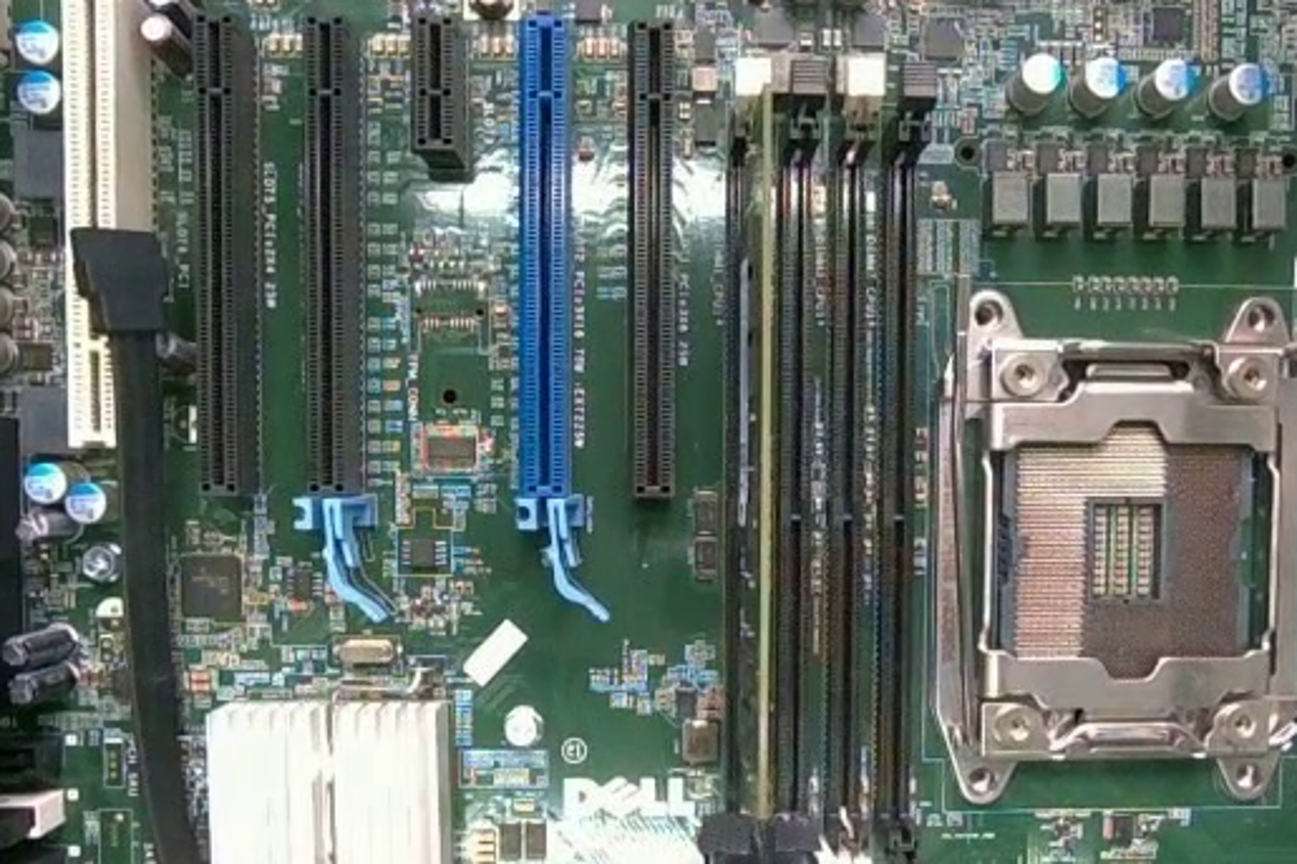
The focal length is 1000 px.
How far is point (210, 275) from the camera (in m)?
0.185
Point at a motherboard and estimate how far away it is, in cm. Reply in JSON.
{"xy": [663, 568], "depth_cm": 19.8}
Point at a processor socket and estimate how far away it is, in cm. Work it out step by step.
Pixel: (1116, 497)
Opposite edges: (1118, 342), (1122, 758)
Apparent size = √((1122 − 1118)² + (758 − 342)²) = 416 px
Physical size ≈ 8.3 cm
Distance from the camera = focal length × physical size / apparent size = 1000 × 8.3 / 416 = 20.0 cm
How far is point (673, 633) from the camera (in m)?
0.199
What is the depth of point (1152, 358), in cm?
19.7
